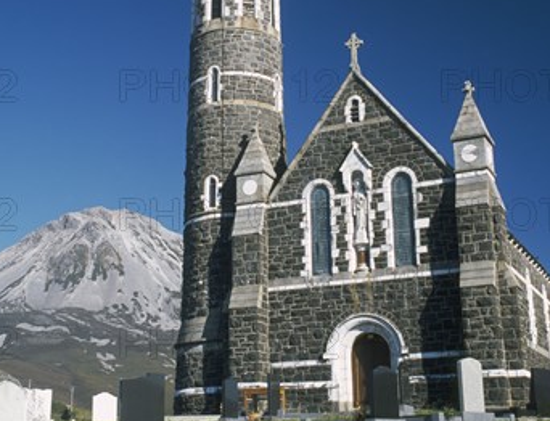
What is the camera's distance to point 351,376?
28508 mm

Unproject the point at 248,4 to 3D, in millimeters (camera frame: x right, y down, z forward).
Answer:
(-1041, -8114, 34258)

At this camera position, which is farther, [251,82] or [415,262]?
[251,82]

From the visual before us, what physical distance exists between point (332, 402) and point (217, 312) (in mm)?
5318

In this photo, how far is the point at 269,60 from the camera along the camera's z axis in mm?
34214

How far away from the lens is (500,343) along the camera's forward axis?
2585 cm

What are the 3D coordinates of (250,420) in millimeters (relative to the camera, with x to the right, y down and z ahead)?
(-715, 6023, 25521)

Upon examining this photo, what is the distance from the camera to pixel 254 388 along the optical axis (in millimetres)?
28480

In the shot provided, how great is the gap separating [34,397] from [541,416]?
19098mm

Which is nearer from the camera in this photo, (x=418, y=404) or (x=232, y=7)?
(x=418, y=404)

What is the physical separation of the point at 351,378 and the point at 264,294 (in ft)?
13.1

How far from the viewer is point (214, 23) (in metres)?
33.9

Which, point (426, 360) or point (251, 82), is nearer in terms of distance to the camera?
point (426, 360)

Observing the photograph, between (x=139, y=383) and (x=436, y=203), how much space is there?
12137 mm

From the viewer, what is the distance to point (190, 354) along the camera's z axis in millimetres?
30961

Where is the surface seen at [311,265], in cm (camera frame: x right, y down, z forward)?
(122, 187, 2981)

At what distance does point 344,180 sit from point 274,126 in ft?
17.3

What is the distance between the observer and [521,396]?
25.5 metres

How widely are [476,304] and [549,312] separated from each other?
626 inches

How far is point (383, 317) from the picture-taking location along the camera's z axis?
2820 cm

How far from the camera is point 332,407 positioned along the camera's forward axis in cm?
2829
